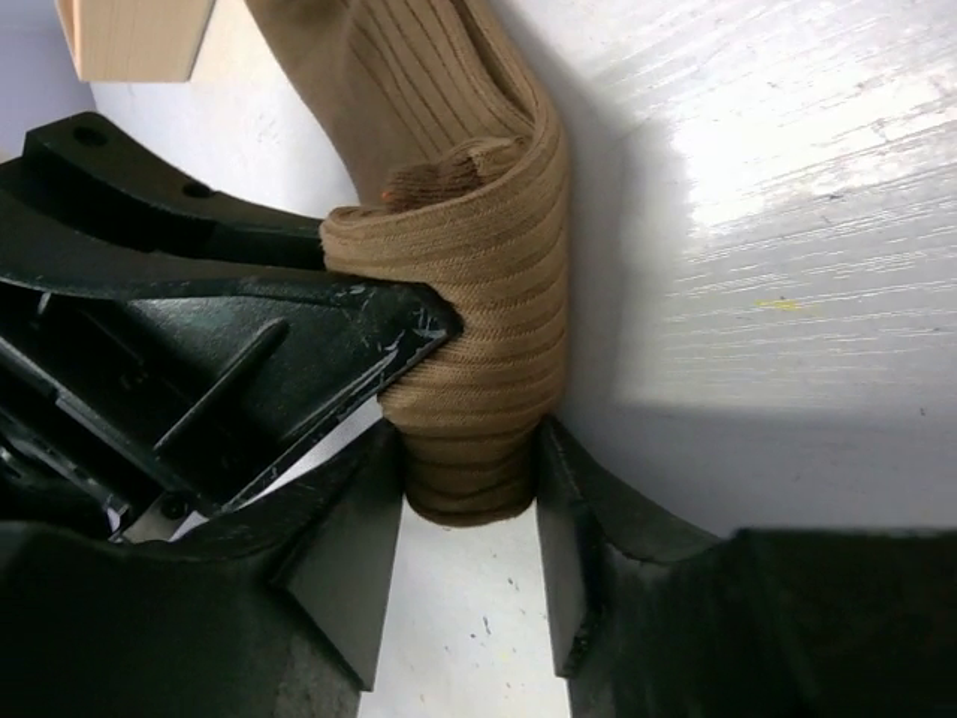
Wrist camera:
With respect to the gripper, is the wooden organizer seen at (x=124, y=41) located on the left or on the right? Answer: left
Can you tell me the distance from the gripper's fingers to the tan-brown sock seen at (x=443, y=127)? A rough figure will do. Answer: 7 cm
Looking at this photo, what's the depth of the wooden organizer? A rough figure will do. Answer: 29 cm
